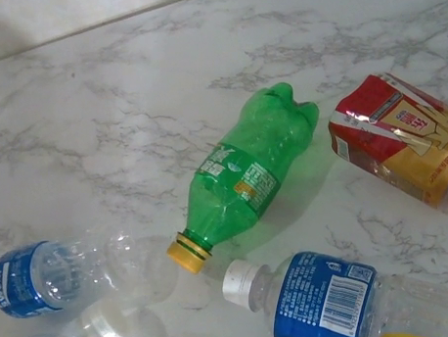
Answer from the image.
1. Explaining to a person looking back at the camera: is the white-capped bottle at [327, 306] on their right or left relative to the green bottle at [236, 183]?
left
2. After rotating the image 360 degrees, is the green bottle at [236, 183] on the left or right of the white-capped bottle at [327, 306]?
left
